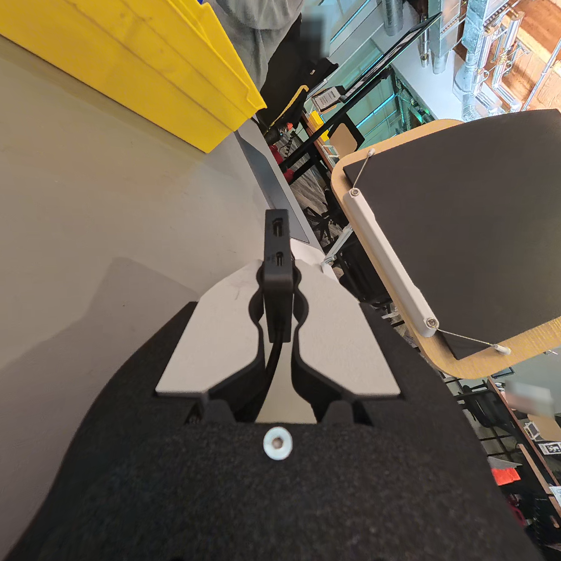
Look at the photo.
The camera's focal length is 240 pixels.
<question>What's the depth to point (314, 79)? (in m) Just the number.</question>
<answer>1.125</answer>
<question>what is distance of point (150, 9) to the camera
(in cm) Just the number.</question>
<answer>18.3</answer>
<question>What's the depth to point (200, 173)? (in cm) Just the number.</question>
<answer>29.8</answer>
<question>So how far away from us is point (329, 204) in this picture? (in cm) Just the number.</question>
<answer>291.1</answer>
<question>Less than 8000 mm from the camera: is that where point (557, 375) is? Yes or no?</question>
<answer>yes</answer>
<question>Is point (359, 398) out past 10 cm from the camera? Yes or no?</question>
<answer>no</answer>
